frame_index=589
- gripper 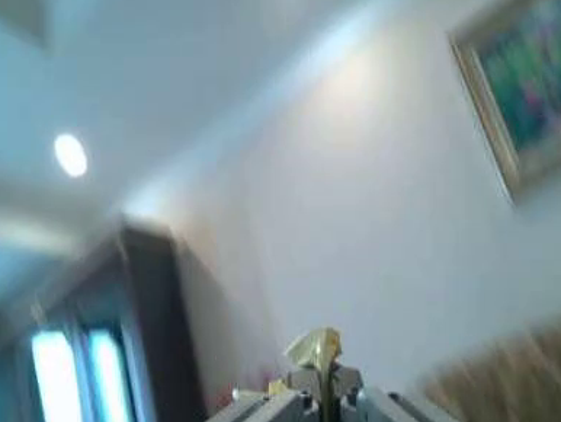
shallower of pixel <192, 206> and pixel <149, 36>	pixel <149, 36>
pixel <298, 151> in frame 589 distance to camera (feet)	8.5
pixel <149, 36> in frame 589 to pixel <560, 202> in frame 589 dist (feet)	6.4
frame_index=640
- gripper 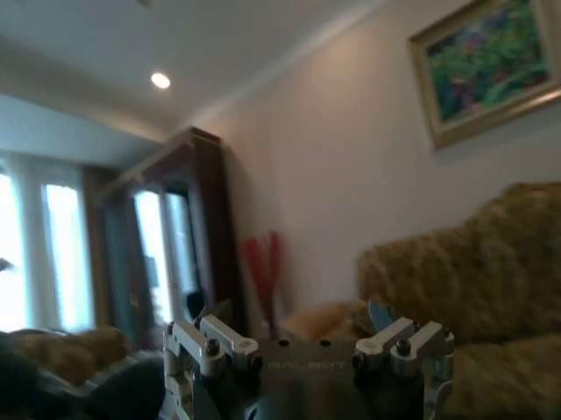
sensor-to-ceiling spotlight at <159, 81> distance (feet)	8.7
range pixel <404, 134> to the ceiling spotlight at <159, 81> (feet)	7.2
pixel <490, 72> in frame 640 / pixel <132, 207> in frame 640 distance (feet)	10.5
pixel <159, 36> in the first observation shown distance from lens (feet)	7.7
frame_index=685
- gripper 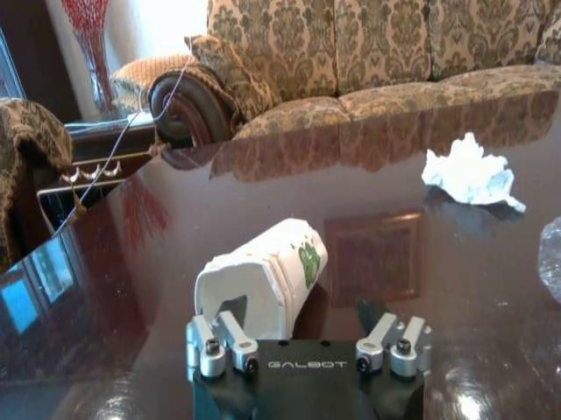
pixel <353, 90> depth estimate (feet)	5.3
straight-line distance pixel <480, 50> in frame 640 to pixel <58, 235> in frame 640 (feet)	13.1
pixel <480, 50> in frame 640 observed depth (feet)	6.1
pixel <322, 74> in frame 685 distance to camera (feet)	5.3
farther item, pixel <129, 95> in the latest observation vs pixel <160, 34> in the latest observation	pixel <160, 34> in the latest observation
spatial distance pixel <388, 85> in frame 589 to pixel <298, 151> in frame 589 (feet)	1.8
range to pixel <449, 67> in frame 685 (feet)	5.1
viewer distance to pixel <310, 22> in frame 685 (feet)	5.3
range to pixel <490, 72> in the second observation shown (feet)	6.1
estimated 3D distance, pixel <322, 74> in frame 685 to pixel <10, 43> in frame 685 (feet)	6.0
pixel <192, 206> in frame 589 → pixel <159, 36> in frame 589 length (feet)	2.8
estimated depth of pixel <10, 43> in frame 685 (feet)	5.5
